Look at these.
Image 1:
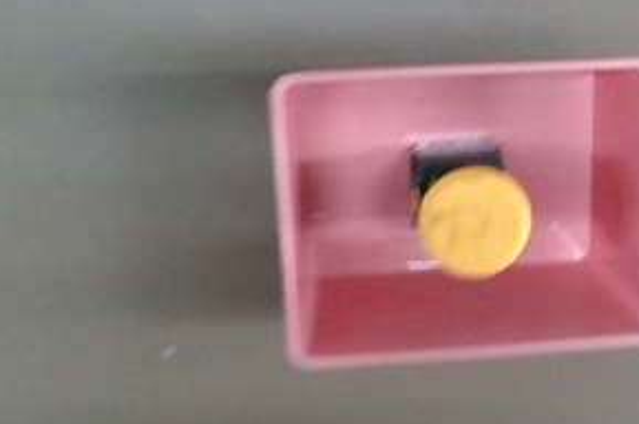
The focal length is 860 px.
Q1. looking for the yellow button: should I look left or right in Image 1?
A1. Right

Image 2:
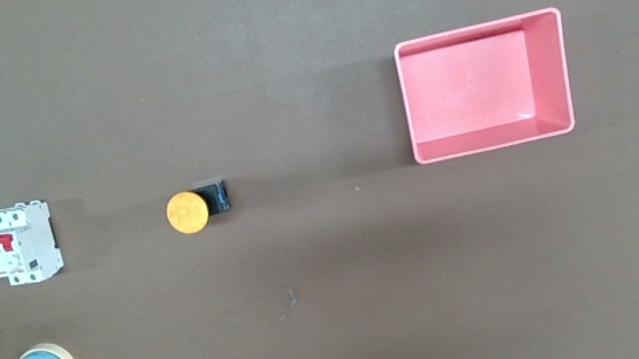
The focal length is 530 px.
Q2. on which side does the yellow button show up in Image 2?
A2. Left

